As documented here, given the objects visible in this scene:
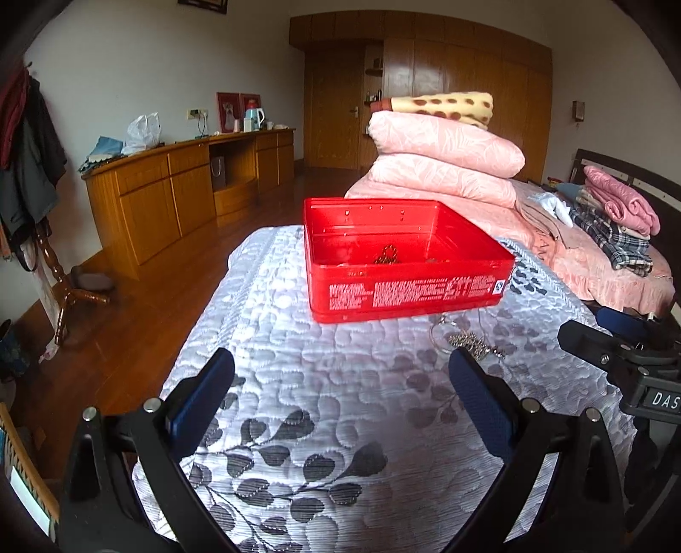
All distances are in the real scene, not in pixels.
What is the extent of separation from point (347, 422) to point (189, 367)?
0.498ft

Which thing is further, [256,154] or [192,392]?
[256,154]

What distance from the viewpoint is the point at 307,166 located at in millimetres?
3985

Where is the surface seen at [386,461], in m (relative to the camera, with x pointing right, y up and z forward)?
(0.030, -0.125, 0.147)

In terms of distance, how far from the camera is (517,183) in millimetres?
1679

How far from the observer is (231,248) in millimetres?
1528

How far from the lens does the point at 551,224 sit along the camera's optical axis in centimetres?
74.9

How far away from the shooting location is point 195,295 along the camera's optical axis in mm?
1129

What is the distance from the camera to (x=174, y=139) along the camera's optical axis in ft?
5.152

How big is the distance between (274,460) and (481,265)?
0.268 m

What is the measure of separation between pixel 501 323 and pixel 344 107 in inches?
158.93

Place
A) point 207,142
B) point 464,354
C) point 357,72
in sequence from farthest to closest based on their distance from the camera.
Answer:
point 357,72 > point 207,142 > point 464,354

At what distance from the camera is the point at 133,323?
912 mm

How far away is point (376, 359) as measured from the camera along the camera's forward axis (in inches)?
9.06

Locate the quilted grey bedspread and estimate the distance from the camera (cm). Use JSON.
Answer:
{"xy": [324, 383], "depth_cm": 20.5}

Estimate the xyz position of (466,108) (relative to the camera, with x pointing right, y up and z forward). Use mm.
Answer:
(504, 697, 807)

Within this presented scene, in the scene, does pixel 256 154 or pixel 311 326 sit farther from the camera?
pixel 256 154

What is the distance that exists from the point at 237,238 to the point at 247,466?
5.513 ft
